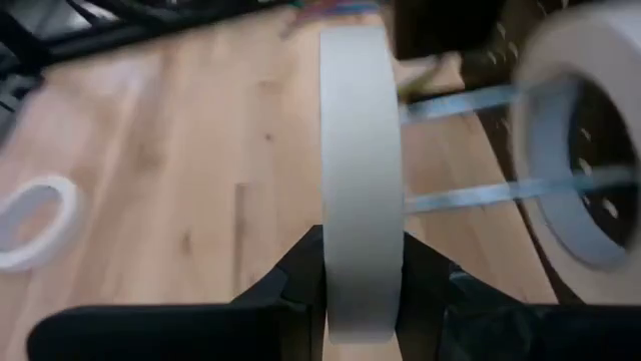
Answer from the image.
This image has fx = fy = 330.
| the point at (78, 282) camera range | 33 centimeters |
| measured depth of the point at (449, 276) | 7 centimeters |
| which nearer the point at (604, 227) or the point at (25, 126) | The point at (604, 227) |
